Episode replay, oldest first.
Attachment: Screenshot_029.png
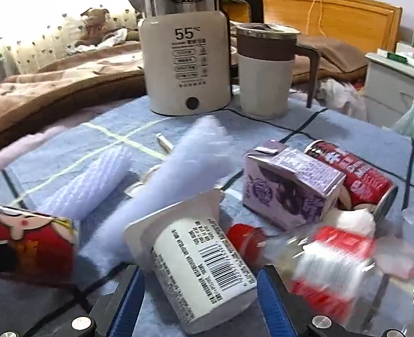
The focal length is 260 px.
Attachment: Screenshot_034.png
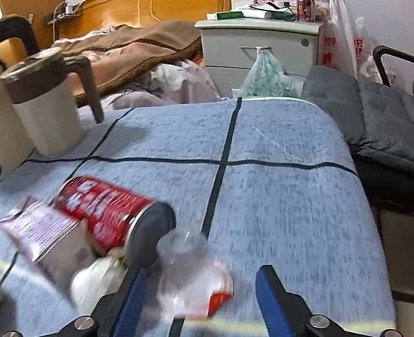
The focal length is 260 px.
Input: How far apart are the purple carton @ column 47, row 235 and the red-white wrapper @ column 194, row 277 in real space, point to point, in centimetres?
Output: 9.7
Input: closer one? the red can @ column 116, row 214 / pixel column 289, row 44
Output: red can @ column 116, row 214
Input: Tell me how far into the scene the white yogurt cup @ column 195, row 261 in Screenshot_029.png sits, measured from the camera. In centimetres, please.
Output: 12.5
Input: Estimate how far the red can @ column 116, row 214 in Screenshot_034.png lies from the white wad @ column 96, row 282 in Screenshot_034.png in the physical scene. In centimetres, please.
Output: 4.3
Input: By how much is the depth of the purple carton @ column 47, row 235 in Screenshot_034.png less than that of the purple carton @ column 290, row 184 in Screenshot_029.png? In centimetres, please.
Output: 4.5
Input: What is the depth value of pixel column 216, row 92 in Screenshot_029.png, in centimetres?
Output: 40.0
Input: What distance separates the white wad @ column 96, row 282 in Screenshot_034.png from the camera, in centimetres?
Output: 12.2
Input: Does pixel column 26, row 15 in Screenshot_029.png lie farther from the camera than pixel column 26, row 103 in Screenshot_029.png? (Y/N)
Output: Y
